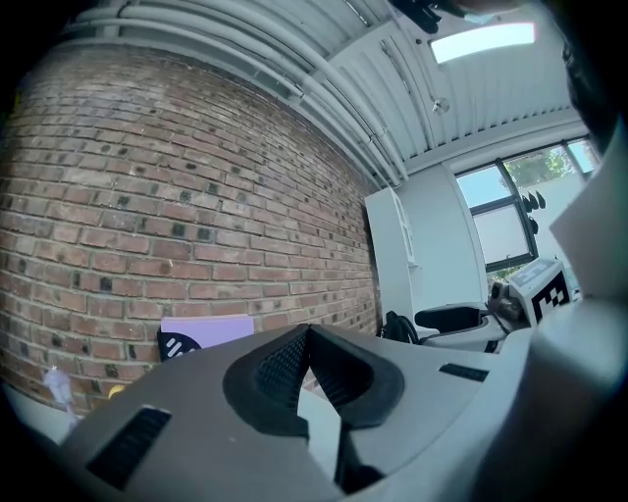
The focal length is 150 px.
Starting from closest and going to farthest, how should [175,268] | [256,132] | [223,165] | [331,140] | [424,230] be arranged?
[175,268]
[223,165]
[256,132]
[331,140]
[424,230]

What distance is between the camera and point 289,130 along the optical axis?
0.84m

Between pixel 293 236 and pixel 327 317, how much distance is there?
0.44 meters

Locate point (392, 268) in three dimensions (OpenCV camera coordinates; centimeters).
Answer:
(62.1, 13.5, 106.7)

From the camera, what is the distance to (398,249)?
3.432 ft

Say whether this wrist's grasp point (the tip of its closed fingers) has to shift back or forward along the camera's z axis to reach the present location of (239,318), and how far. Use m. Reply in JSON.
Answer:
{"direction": "forward", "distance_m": 0.253}

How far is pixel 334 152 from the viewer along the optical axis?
1260 millimetres

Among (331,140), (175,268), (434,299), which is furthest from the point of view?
(434,299)

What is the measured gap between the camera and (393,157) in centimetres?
147.4

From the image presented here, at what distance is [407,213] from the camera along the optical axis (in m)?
2.00

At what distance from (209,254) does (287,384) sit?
46.1 cm

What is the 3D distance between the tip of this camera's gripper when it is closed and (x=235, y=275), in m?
0.44

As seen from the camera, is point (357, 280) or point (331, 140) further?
point (331, 140)

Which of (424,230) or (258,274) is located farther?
(424,230)

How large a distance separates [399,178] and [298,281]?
2.30m

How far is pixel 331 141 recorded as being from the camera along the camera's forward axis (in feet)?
4.22

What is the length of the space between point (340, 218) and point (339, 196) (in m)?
0.19

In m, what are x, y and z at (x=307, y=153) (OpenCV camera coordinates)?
(-0.033, -0.681, 0.921)

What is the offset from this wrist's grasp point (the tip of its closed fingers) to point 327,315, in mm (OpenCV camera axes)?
(69, 279, 614)

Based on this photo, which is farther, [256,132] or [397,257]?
[397,257]

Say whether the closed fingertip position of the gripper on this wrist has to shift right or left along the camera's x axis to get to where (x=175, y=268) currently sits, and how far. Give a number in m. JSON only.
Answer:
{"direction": "left", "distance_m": 0.396}

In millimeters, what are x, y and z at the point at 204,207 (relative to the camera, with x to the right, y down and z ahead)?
(-359, -145, 419)

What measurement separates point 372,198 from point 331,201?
0.52 m

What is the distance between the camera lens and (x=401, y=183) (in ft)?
6.74

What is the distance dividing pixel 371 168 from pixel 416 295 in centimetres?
170.0

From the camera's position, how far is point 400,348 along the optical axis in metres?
0.07

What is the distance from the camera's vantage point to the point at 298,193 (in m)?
0.77
